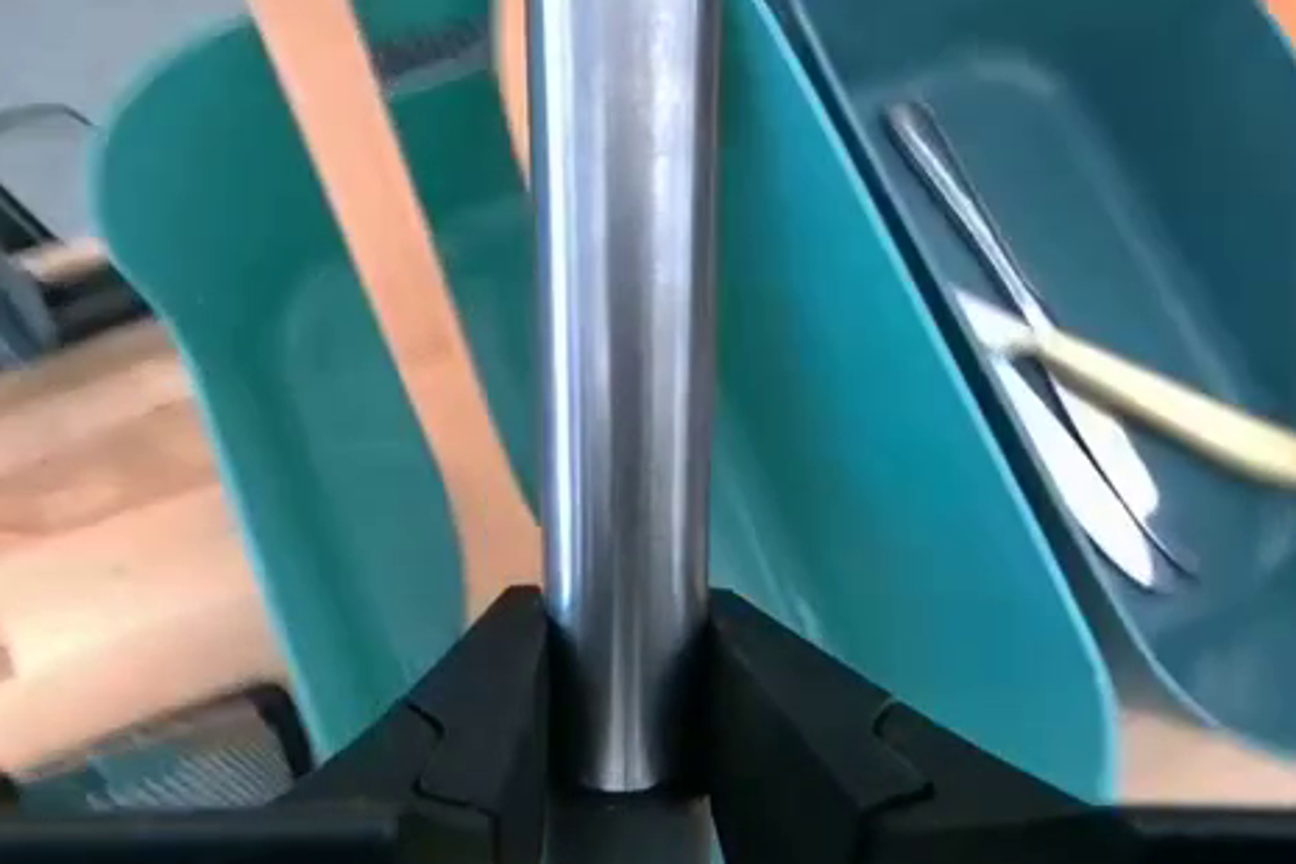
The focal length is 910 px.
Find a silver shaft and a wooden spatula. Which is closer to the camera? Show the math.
Silver shaft: pixel (622, 29), depth ≈ 8.1 cm
Wooden spatula: pixel (349, 154), depth ≈ 22.9 cm
Depths: 8.1 < 22.9
Closer: silver shaft
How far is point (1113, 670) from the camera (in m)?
0.217
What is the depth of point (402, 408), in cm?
33.1
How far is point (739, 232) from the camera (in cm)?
28.2
